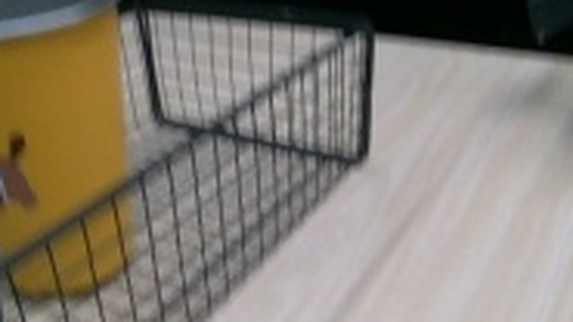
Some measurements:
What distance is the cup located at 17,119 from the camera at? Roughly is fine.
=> That's 9 inches.
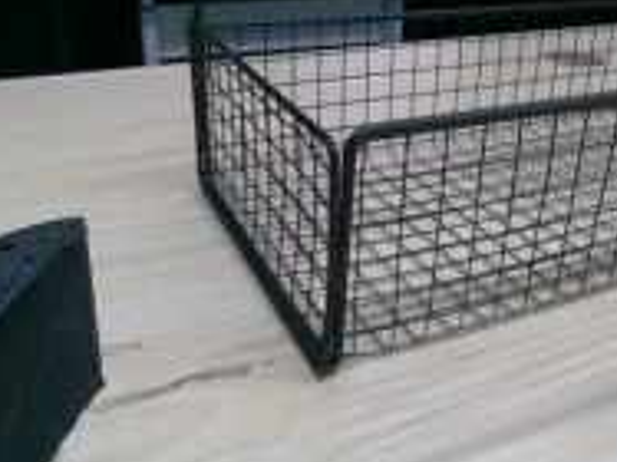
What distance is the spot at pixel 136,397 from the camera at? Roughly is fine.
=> That's 9 inches.
